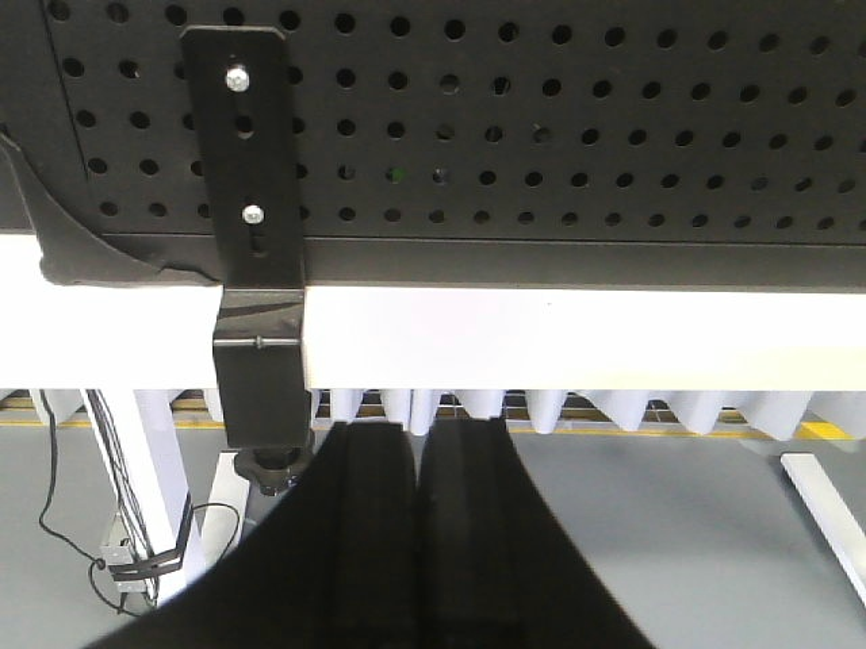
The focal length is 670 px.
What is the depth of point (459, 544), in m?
0.078
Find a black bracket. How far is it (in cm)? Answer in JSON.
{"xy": [236, 64], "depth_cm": 20.5}
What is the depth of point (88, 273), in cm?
24.8
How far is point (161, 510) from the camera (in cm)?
72.6
